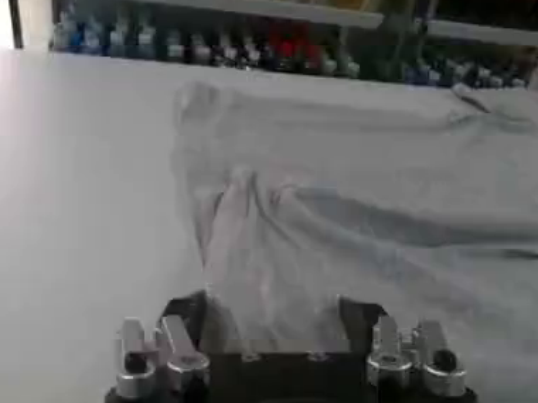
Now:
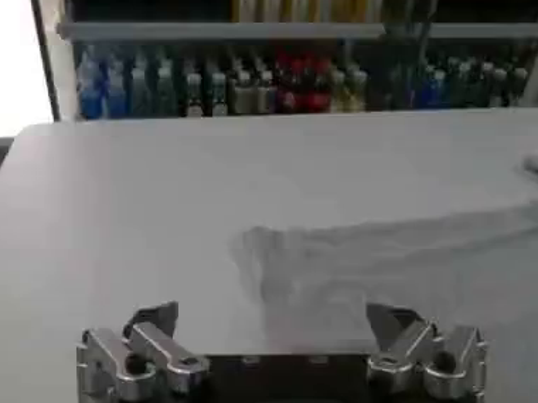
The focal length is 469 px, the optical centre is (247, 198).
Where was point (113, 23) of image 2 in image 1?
out of view
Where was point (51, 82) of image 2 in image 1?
[19, 38]
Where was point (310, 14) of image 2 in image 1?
out of view
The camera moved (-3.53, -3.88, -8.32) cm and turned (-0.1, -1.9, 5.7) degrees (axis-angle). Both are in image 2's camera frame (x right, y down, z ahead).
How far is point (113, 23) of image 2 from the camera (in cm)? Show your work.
Match in image 1: out of view, so can't triangulate
Depth by eye ≈ 118.0 cm
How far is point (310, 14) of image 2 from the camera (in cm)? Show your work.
Match in image 1: out of view, so can't triangulate
Depth by eye ≈ 128.9 cm
